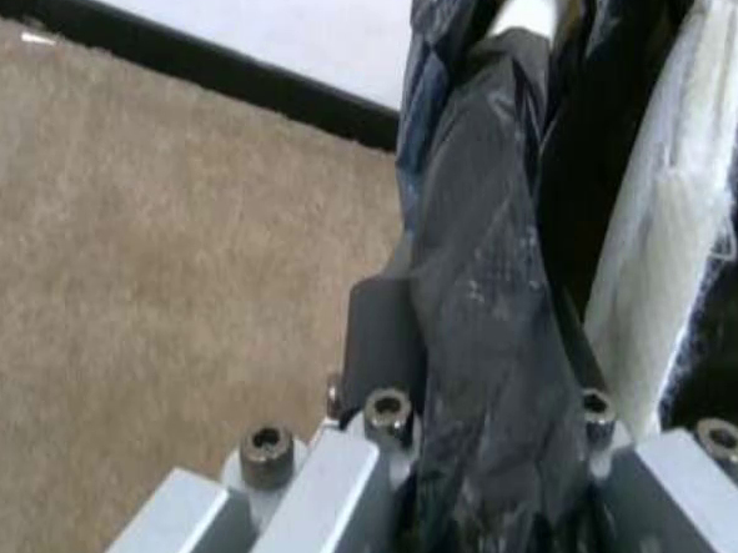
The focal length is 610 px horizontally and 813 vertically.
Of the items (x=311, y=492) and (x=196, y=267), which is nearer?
(x=311, y=492)

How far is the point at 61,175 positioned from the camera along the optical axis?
0.658 m

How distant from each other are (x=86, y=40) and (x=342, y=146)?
1.070 ft

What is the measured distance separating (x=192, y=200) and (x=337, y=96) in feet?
0.700

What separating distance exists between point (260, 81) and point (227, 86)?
0.139 ft

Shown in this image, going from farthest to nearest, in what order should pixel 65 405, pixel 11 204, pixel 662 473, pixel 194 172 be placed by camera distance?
pixel 194 172
pixel 11 204
pixel 65 405
pixel 662 473

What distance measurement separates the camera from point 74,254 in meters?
0.620

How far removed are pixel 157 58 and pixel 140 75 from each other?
2.7cm

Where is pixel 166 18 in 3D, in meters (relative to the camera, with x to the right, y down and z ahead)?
(-0.240, -0.232, 0.737)

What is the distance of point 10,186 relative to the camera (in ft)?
2.071

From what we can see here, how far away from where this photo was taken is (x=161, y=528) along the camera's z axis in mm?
80

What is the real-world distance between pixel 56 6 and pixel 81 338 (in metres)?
0.331

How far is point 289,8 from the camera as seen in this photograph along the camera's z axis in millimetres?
721

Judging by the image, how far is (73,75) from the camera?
72.8cm

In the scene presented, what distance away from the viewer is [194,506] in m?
0.083

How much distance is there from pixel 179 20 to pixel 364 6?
8.76 inches

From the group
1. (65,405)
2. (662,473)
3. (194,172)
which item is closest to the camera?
(662,473)

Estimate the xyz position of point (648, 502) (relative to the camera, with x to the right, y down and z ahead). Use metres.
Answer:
(0.038, 0.023, 0.081)

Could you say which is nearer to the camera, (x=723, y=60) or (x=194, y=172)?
(x=723, y=60)

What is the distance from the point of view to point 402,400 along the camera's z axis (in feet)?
0.334

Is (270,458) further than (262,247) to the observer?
No

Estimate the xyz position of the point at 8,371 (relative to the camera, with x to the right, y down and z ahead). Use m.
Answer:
(-0.315, 0.062, 0.547)

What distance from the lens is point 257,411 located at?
603mm
